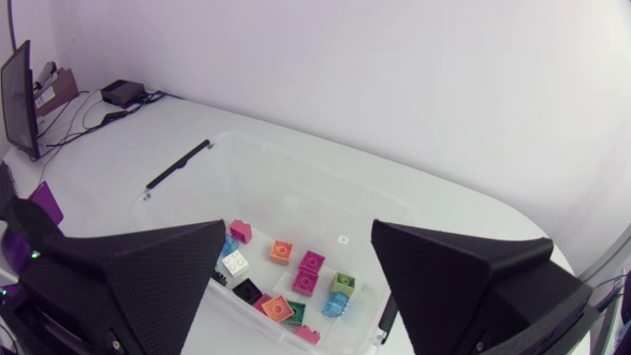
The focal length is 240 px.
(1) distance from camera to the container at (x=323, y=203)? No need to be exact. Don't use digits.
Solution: three hundred ten millimetres
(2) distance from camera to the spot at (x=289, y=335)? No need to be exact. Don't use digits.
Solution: one hundred fifty-four millimetres
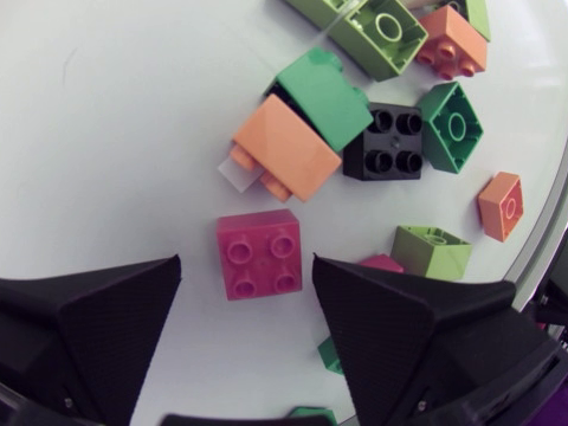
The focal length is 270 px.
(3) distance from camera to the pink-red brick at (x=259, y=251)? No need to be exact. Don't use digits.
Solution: one hundred one millimetres
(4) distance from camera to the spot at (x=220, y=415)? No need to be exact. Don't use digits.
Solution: one hundred fifty-four millimetres
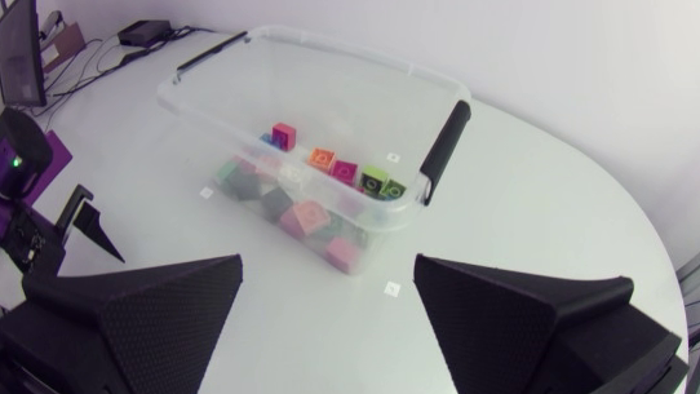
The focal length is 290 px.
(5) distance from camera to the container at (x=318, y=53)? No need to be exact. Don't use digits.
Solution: three hundred twenty-six millimetres
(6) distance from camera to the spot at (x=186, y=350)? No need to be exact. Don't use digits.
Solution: sixty-one millimetres
